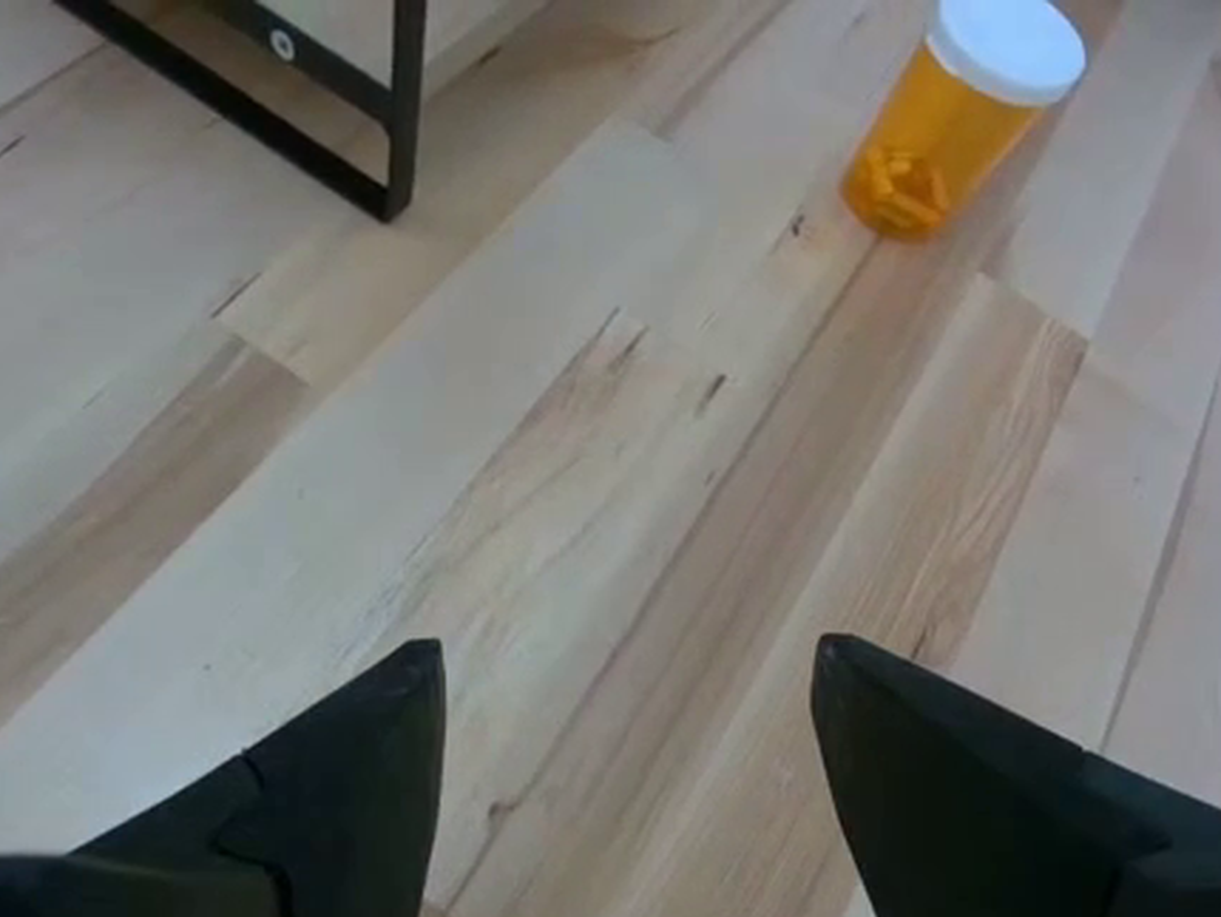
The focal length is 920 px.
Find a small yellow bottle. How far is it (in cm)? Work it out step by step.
Location: (1000, 55)
Opposite edges: (907, 66), (1003, 155)
Size in the image = √((1003 - 907)² + (155 - 66)²) = 131 px
True size ≈ 3.9 cm
Depth = focal length × true size / size in the image = 920 × 3.9 / 131 = 27.4 cm
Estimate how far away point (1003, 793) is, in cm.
6.9
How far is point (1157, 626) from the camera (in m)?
0.260
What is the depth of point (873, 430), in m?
0.271
